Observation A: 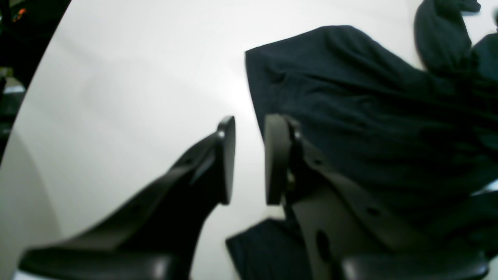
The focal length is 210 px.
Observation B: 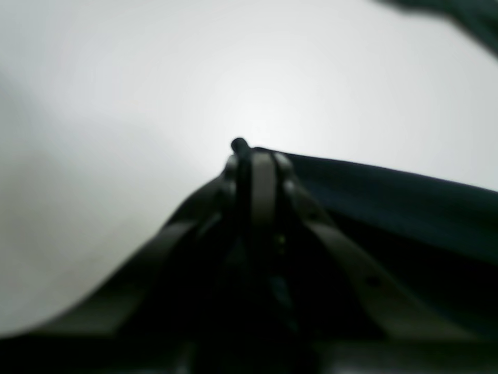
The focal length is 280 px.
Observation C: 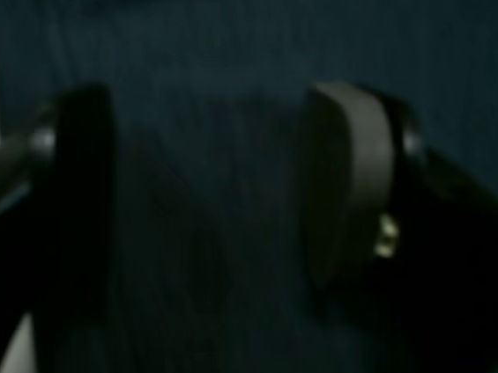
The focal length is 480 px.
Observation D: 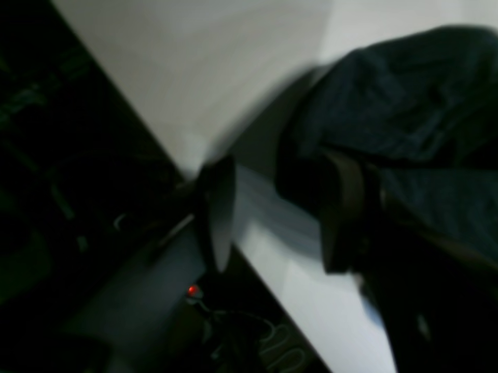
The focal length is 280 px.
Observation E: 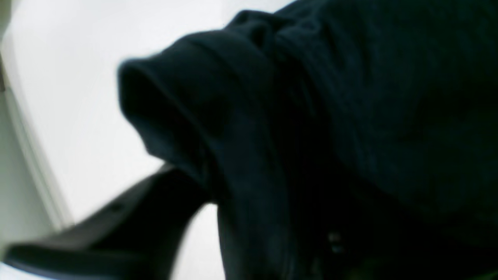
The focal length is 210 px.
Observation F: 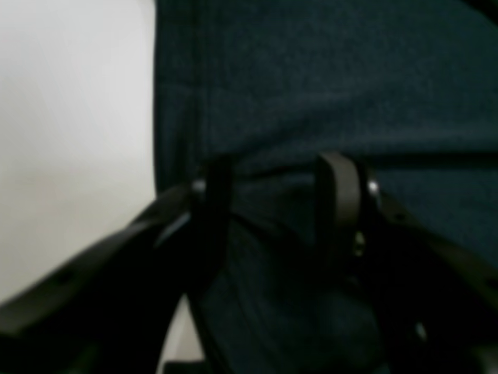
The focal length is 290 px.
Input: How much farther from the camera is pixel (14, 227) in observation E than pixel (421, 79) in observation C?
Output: 25.6 centimeters
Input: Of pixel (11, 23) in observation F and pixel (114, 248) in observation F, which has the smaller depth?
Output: pixel (114, 248) in observation F
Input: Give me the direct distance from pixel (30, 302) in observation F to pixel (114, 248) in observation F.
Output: 1.7 centimeters
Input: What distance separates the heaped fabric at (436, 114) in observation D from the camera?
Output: 14.1 centimeters
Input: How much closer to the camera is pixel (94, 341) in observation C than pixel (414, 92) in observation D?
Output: 3.5 centimeters
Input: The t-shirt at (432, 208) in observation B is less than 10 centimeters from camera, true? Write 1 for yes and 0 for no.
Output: 0
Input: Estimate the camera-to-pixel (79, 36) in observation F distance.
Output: 12.1 centimeters
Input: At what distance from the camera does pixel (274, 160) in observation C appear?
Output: 11.3 centimeters
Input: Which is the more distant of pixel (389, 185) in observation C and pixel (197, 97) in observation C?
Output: pixel (197, 97) in observation C
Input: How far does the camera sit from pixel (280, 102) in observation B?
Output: 19.3 centimeters
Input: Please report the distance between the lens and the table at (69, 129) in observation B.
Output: 17.3 centimeters
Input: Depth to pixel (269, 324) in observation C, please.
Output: 11.0 centimeters
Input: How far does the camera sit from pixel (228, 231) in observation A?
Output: 21.3 centimeters
